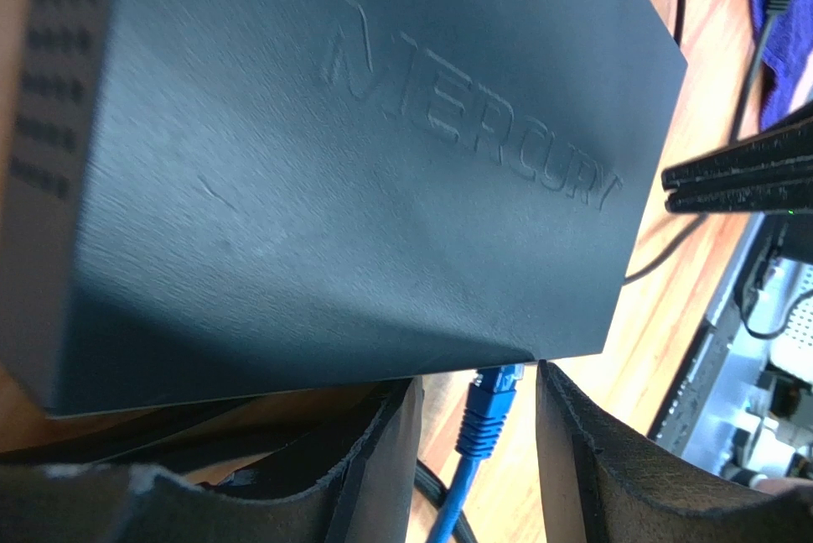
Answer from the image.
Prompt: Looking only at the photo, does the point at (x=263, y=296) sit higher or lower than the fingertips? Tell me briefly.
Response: The point at (x=263, y=296) is higher in the photo.

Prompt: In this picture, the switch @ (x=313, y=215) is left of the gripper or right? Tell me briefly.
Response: Confirmed: left.

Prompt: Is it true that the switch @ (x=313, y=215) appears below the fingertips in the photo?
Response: No.

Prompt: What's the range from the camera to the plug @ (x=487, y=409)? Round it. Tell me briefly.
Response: Looks like 16 cm.

